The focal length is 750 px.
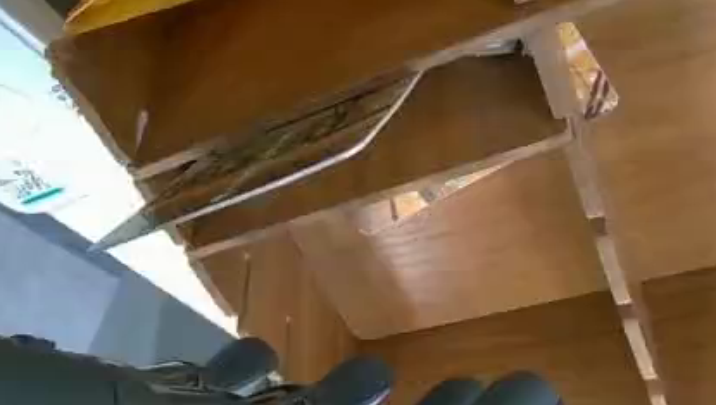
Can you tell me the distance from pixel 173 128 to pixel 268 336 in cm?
6.9

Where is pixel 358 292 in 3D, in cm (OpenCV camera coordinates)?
(0.0, 3.0, 25.2)

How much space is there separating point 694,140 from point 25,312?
220.7 cm

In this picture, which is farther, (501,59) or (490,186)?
(490,186)

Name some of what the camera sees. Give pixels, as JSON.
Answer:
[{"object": "card", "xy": [276, 155]}]

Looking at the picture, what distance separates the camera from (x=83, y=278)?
1940mm

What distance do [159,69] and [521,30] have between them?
0.10 meters

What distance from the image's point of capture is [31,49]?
215 mm

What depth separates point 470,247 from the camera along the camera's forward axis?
0.23m

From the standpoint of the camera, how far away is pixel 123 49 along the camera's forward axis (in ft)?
0.62

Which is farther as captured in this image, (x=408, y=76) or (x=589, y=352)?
(x=589, y=352)

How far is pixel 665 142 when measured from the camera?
0.20 m

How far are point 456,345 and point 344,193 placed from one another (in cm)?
9.8

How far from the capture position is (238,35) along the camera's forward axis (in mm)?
188

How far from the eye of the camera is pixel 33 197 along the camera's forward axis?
274 mm

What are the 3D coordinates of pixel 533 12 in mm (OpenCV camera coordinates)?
(33, -36, 142)

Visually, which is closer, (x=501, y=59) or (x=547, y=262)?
(x=501, y=59)

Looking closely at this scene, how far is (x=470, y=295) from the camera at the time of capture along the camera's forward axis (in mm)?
247
